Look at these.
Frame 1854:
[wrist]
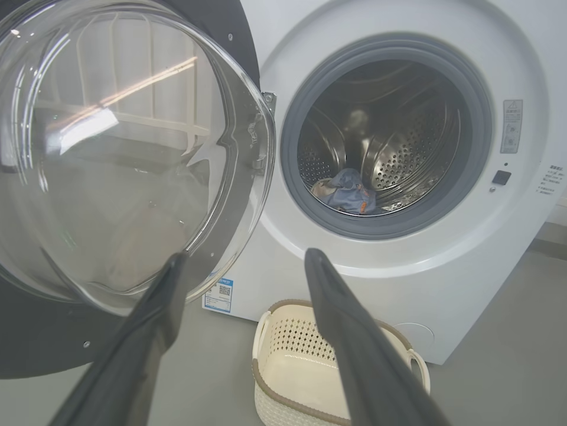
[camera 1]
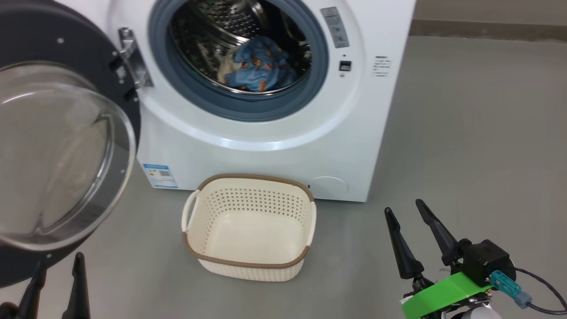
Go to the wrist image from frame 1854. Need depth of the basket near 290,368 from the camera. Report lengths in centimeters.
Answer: 59.4cm.
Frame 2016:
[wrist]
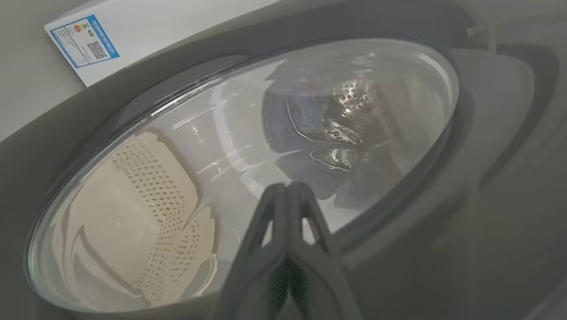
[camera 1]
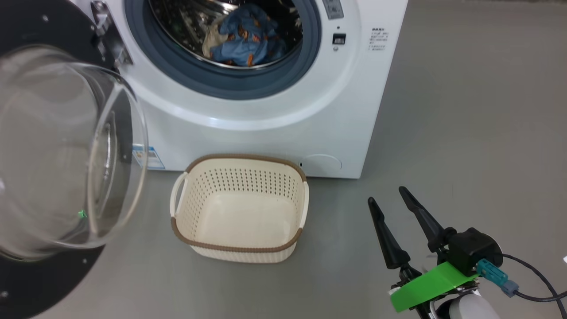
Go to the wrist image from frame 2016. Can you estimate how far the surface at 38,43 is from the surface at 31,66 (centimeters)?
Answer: 4.0cm.
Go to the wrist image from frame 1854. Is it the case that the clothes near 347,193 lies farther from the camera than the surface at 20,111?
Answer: Yes.
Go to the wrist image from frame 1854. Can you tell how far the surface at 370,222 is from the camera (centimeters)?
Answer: 56.2cm.
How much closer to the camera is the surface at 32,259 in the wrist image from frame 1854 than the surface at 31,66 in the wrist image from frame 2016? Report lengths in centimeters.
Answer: 35.5cm.
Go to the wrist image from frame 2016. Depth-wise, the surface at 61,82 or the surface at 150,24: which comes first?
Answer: The surface at 150,24.
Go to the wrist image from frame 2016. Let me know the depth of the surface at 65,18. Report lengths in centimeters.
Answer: 56.2cm.
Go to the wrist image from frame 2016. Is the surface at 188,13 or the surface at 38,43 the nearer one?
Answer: The surface at 188,13.
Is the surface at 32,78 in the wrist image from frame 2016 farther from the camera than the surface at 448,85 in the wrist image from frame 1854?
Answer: Yes.
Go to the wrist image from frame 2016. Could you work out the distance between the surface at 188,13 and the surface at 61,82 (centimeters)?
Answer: 25.5cm.
